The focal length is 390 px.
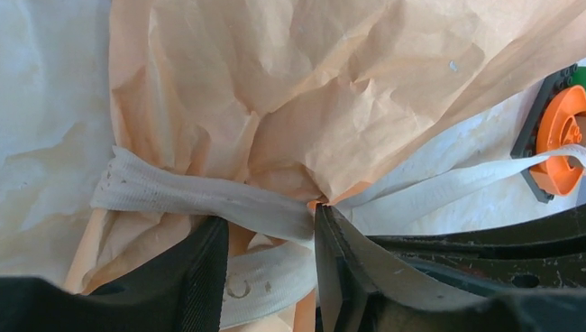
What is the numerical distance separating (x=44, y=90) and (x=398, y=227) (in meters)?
0.247

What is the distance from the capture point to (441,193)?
0.328 m

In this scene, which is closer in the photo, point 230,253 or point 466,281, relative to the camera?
point 230,253

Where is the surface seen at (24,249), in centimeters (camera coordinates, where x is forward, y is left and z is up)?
(14.3, 10.2, -3.2)

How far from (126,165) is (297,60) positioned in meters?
0.062

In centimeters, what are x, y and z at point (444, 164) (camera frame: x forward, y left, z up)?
(32.2, -12.3, 0.1)

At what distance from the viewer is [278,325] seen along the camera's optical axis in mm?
150

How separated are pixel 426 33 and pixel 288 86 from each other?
4.2 centimetres

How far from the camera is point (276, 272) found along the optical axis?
0.471 ft

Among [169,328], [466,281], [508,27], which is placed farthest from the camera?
[466,281]

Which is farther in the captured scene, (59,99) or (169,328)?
(59,99)

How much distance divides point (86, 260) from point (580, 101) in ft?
1.548

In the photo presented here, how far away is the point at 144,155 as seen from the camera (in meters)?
0.128

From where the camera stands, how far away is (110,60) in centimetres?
12.8

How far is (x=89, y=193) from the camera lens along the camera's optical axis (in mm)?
153

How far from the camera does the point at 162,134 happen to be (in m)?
0.122

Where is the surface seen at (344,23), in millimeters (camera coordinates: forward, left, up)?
(108, -14, 39)

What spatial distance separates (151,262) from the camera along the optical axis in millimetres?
91

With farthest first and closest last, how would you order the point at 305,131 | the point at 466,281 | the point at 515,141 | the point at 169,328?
the point at 515,141 → the point at 466,281 → the point at 305,131 → the point at 169,328

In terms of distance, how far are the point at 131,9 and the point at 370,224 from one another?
0.208m

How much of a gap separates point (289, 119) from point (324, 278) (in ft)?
0.171

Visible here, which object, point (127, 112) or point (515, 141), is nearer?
point (127, 112)

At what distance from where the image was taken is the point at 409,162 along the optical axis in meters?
0.289
